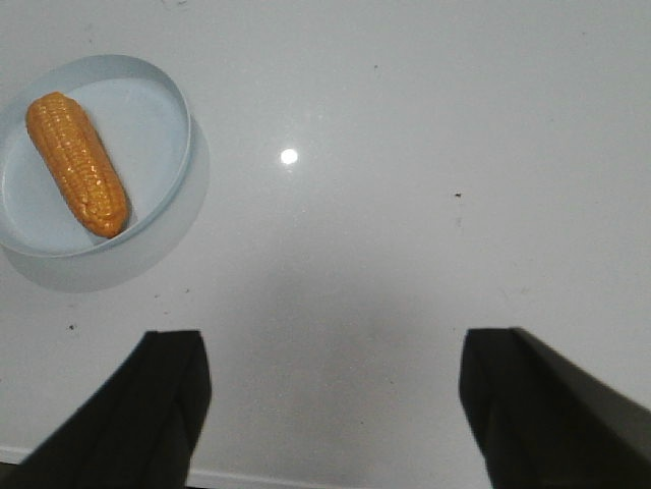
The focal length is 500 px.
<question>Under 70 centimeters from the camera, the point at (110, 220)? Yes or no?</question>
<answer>yes</answer>
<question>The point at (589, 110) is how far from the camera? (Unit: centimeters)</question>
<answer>36.7 centimeters</answer>
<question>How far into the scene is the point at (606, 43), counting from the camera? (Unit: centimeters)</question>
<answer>38.5 centimeters</answer>
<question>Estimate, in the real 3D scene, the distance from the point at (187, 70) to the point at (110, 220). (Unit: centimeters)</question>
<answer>15.6 centimeters</answer>
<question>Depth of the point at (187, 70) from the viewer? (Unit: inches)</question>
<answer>17.3 inches</answer>
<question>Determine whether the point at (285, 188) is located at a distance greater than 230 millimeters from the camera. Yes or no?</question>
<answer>yes</answer>
